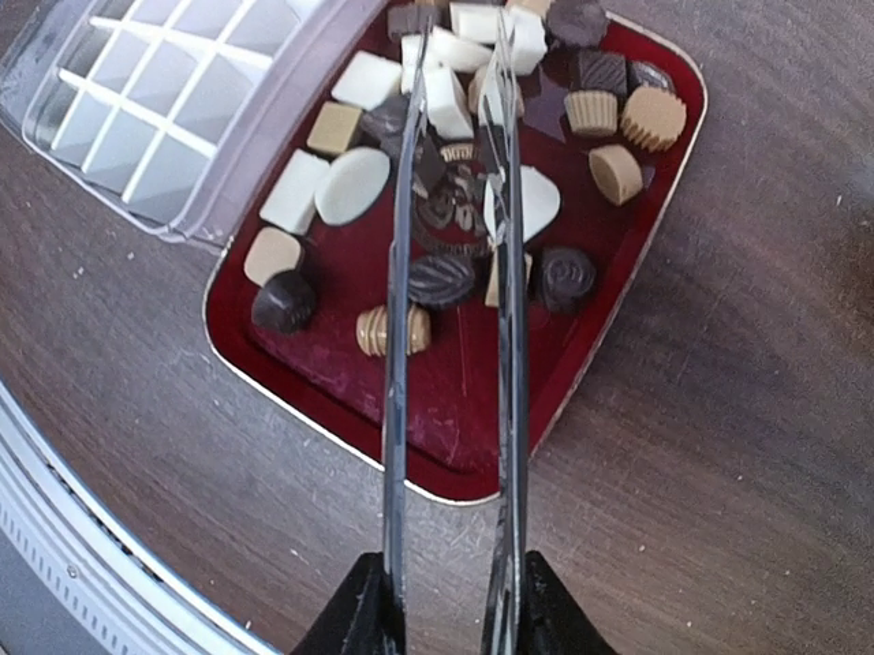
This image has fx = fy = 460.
How should I move, left or right, to get my gripper in line with the tray at pixel column 317, row 374? left
What direction, left or right, puts the gripper in line with the chocolate at pixel column 283, row 307? left
left/right distance from the fingertips to the white divided box at pixel column 141, row 98
(in centimeters) Positive means right. -16.1
How far ahead of the fingertips, along the approach axis, is the white divided box at pixel column 141, row 98 (centimeters)? 15.6
